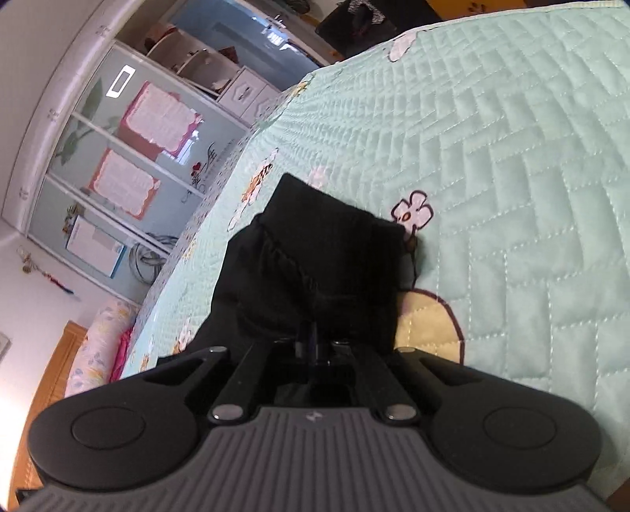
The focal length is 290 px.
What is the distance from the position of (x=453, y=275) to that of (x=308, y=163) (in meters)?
0.266

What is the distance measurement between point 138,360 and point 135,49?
95.22 inches

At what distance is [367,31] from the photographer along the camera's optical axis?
45.56 inches

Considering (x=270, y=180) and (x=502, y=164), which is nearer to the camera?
(x=502, y=164)

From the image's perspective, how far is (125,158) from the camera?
80.02 inches

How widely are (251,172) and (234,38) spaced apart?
2.304m

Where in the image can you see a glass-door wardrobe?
(117,157)

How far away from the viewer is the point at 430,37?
22.5 centimetres

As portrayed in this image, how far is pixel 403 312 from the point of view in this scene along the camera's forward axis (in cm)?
12.5

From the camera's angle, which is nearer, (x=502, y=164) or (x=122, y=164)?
(x=502, y=164)

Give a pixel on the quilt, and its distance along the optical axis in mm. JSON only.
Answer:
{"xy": [512, 196], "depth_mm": 99}

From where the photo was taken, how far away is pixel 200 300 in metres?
0.441

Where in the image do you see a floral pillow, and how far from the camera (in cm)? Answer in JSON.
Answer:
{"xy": [98, 342], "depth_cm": 135.2}

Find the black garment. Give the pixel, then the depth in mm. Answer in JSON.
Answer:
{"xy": [335, 252], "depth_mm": 141}

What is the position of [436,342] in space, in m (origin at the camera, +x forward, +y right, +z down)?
(0.105, 0.046, 0.032)

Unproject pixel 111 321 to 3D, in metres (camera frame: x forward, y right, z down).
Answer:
(1.551, -1.338, 0.401)

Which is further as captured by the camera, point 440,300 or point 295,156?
point 295,156

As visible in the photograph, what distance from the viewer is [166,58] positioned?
185.7 centimetres

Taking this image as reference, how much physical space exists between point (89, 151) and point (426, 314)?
2.873 meters

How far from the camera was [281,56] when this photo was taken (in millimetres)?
2188

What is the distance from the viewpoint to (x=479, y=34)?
158 mm
